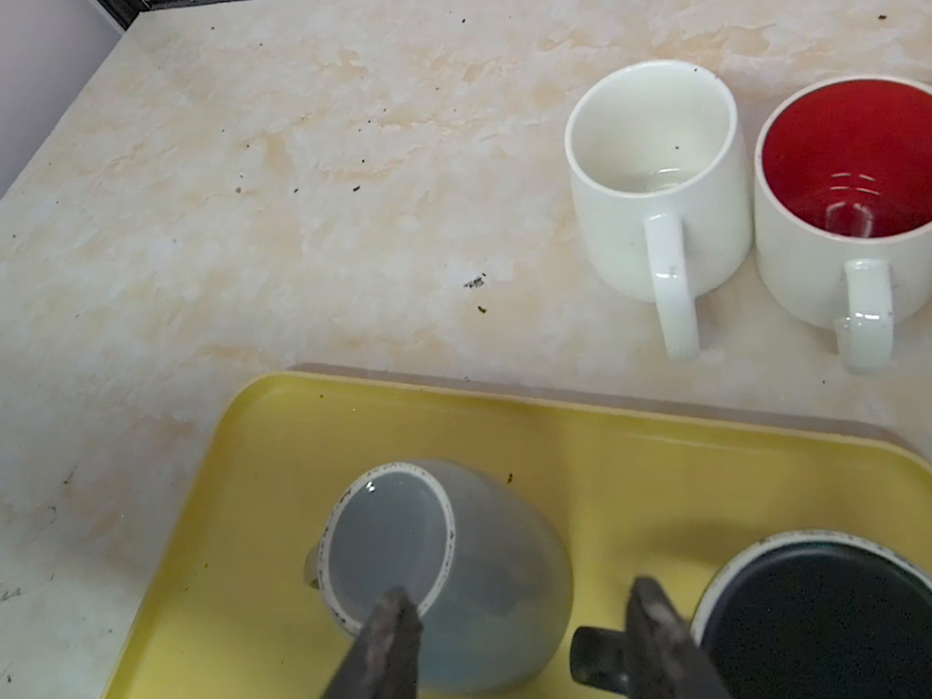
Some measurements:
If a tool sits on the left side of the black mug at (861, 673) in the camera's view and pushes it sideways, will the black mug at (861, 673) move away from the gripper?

yes

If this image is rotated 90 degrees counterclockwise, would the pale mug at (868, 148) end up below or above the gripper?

above

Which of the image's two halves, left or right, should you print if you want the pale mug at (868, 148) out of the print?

left

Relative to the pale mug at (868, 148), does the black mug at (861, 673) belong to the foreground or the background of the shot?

the foreground

